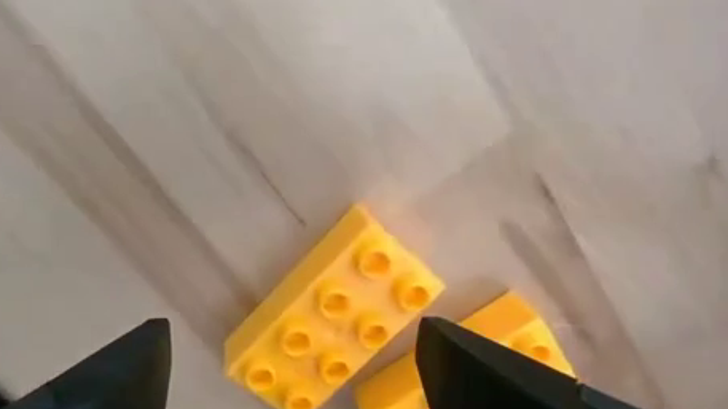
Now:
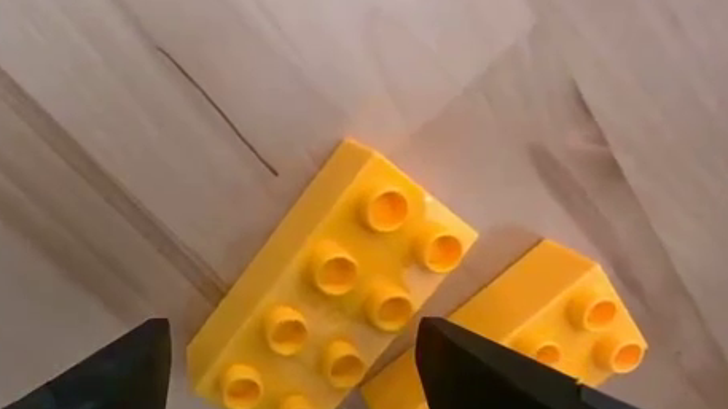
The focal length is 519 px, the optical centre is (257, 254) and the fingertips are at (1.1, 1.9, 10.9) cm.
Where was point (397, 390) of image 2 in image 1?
[378, 389]
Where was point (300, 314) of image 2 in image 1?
[307, 328]
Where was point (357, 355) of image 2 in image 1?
[345, 363]
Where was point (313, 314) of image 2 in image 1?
[316, 329]
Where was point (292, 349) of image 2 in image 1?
[299, 352]
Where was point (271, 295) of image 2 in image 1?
[288, 312]
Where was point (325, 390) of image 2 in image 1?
[320, 385]
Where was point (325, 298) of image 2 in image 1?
[327, 319]
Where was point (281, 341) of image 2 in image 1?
[291, 346]
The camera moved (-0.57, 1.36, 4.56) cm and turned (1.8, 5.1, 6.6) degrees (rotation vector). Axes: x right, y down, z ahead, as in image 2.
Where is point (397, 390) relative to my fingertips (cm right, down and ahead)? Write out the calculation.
Same point in image 1: (378, 389)
Lens distortion: small
With the camera's turn undone = (378, 389) rotated by (-1.8, -5.1, -6.6) degrees = (346, 392)
Disparity in x = 346 - 397 = -51 px
Pixels from centre = 346 - 257 = 89 px
Depth = (focal length · move right - pixels from centre · move ahead) / disparity = (519 · (-0.57) - 89 · 4.56) / (-51) = (-295.83 - 405.84) / (-51) = -701.67 / (-51) = 13.8 cm
Right of the camera = (x - centre x) · depth / focal length = (397 - 257) · 13.8 / 519 = 3.7 cm
Down from the camera = (y - centre y) · depth / focal length = (390 - 254) · 13.8 / 519 = 3.6 cm
From the fingertips = (right, down, depth) - fingertips = (3.7, 3.6, 13.8) - (1.1, 1.9, 10.9) = (2.6, 1.7, 2.9) cm
Between the fingers? no
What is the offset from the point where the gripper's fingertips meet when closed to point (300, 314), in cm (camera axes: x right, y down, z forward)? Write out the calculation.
Same point in image 1: (307, 328)
Lens distortion: small
With the camera's turn undone = (307, 328) rotated by (-1.8, -5.1, -6.6) degrees = (270, 341)
Disparity in x = 270 - 300 = -30 px
Pixels from centre = 270 - 257 = 13 px
Depth = (focal length · move right - pixels from centre · move ahead) / disparity = (519 · (-0.57) - 13 · 4.56) / (-30) = (-295.83 - 59.28) / (-30) = -355.11 / (-30) = 11.8 cm
Right of the camera = (x - centre x) · depth / focal length = (300 - 257) · 11.8 / 519 = 1.0 cm
Down from the camera = (y - centre y) · depth / focal length = (314 - 254) · 11.8 / 519 = 1.4 cm
From the fingertips = (right, down, depth) - fingertips = (1.0, 1.4, 11.8) - (1.1, 1.9, 10.9) = (-0.1, -0.5, 0.9) cm
Between the fingers? maybe
